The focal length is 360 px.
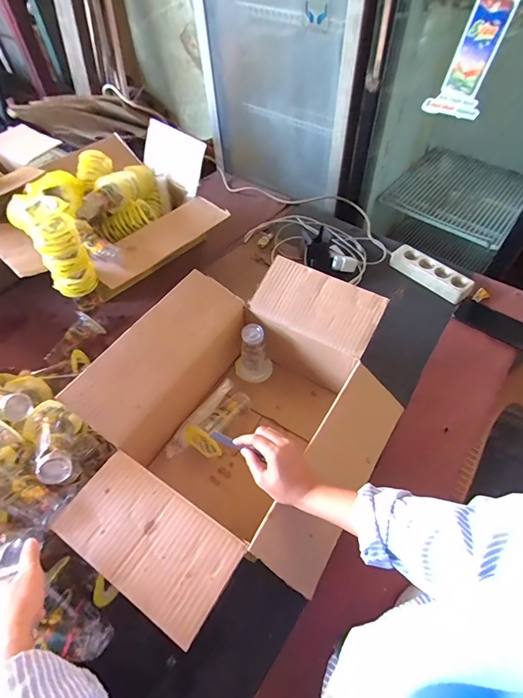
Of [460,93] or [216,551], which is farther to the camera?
[460,93]

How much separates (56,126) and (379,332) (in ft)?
3.94

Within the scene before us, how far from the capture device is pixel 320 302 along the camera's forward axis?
2.142 ft

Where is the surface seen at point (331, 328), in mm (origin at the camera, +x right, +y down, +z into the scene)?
(125, -37, 643)

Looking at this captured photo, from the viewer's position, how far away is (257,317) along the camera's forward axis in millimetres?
684

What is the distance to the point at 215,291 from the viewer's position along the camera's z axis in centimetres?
66.6

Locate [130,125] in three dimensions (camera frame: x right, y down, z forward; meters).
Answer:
(-0.386, -0.655, 1.060)

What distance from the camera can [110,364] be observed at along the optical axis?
0.56 metres

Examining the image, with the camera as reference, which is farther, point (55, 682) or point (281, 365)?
point (281, 365)

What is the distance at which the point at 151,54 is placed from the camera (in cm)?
167.8

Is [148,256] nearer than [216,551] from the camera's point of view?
No

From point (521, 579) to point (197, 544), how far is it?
1.109ft

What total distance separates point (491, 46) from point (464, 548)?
86.5 cm

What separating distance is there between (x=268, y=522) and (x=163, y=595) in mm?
147

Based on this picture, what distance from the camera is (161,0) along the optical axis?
1.50m

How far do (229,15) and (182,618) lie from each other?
4.292 feet

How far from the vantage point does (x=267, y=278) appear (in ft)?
2.21

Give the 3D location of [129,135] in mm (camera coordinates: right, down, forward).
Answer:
(-393, -635, 1075)

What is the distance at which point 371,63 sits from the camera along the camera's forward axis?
80.6cm

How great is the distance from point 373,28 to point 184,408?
87.4cm

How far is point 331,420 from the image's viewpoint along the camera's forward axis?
604 millimetres

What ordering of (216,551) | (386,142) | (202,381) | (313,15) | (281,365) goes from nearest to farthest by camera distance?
(216,551)
(202,381)
(281,365)
(313,15)
(386,142)

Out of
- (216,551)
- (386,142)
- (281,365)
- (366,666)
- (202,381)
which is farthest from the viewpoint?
(386,142)
